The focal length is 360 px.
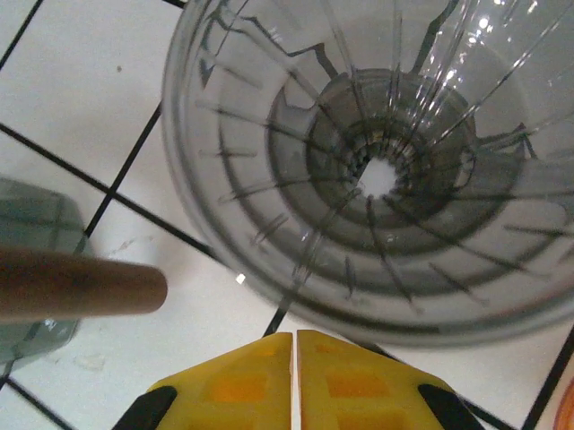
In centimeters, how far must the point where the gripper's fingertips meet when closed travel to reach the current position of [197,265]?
7.8

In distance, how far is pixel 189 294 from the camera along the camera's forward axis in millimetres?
157

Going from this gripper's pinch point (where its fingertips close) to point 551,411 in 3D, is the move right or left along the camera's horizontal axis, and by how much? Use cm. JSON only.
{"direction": "right", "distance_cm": 9.4}

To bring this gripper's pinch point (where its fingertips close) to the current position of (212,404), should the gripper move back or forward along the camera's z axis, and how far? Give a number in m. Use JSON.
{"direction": "back", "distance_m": 0.034}

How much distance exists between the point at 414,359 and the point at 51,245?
166 millimetres

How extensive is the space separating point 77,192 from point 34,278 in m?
0.099

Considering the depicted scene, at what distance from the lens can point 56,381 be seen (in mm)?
162

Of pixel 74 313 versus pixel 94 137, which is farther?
pixel 94 137

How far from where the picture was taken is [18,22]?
0.637 ft

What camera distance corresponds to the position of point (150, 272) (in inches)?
5.31

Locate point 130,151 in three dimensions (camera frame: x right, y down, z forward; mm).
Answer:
(-76, -33, 171)

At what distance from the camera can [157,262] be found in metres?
0.161

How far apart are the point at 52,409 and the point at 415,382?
0.564ft

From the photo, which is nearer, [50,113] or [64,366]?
[64,366]

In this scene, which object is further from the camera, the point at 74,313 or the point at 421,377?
the point at 74,313

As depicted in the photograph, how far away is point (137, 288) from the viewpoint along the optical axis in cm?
12.5

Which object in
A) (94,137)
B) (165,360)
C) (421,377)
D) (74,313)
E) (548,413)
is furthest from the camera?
(94,137)

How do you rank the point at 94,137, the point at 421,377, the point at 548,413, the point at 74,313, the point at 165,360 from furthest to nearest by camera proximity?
1. the point at 94,137
2. the point at 165,360
3. the point at 548,413
4. the point at 74,313
5. the point at 421,377

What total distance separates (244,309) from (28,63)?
0.177 metres

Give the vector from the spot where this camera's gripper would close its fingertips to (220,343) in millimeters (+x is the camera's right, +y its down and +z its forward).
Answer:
(-31, 19, 59)

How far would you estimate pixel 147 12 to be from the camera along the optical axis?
0.181 meters

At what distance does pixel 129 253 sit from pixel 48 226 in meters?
0.043

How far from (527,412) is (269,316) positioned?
103 mm

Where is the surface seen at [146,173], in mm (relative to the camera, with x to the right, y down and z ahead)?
(-67, -22, 168)

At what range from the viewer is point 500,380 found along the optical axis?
0.132 meters

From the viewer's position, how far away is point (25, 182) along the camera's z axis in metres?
0.179

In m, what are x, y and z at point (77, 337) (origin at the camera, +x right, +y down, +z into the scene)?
(-0.097, 0.055, 0.163)
